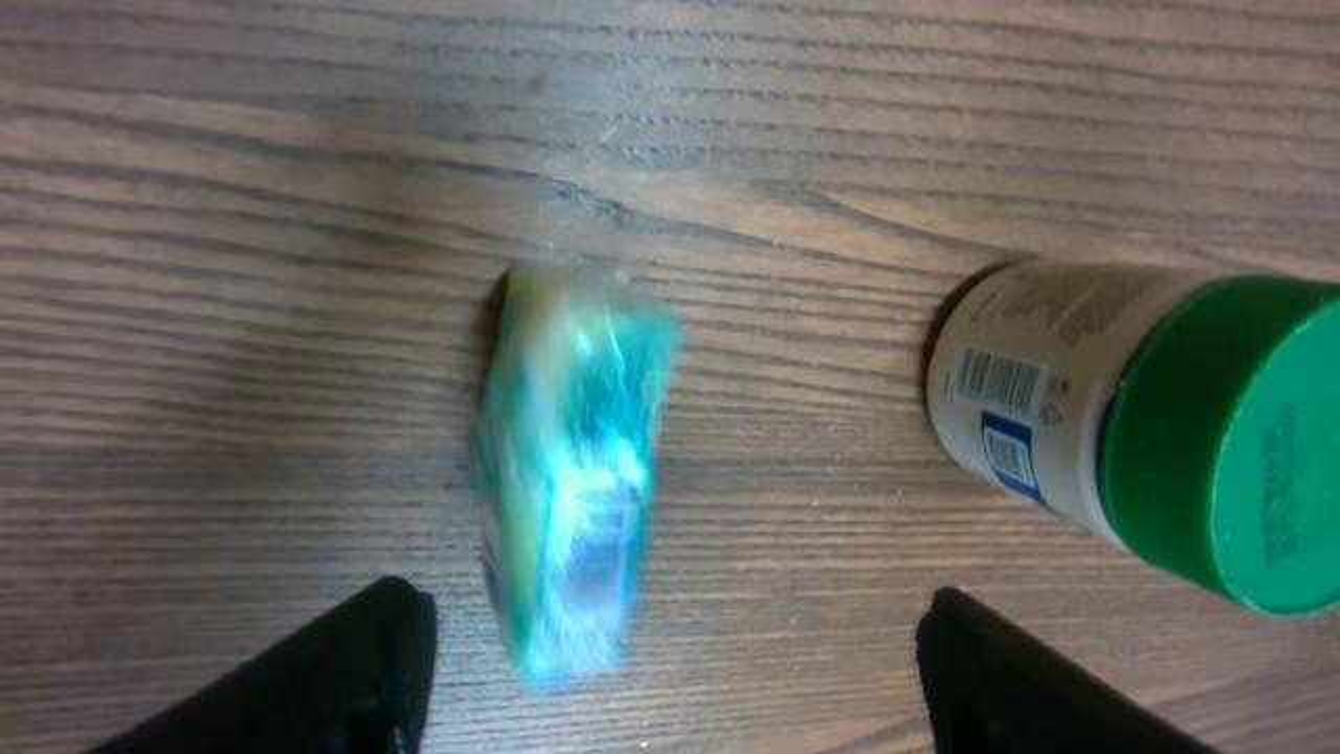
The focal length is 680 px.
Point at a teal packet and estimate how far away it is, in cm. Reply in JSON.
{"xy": [589, 338], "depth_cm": 12.5}
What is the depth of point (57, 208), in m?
0.134
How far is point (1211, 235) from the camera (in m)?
0.218
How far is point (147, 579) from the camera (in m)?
0.152
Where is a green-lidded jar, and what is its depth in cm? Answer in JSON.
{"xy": [1133, 384], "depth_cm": 13.4}
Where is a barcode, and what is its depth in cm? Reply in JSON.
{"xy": [1001, 380], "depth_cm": 16.8}
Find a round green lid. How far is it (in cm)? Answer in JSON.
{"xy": [1221, 438], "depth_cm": 11.9}
